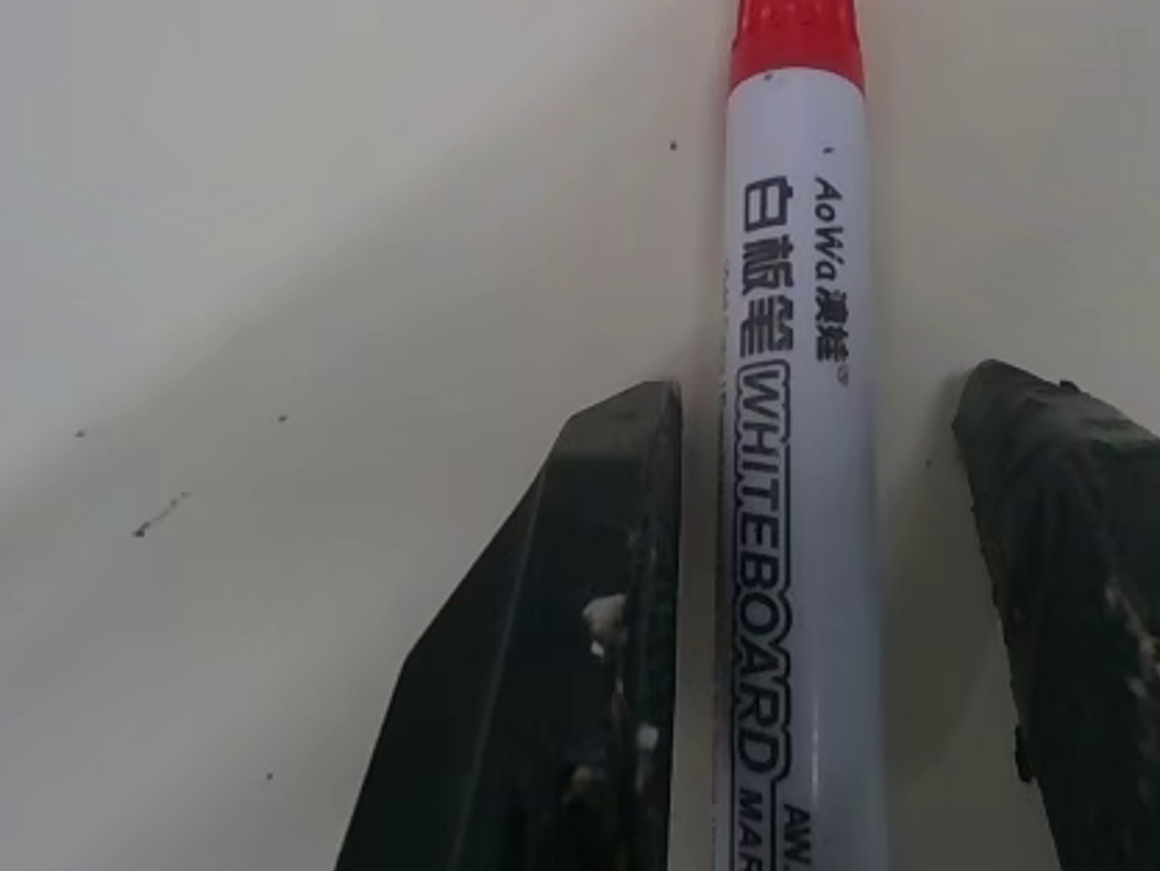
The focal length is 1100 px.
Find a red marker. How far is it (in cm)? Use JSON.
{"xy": [802, 374], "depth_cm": 9.5}
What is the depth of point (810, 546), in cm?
8.9
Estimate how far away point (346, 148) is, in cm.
12.2
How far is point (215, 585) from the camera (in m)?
0.11
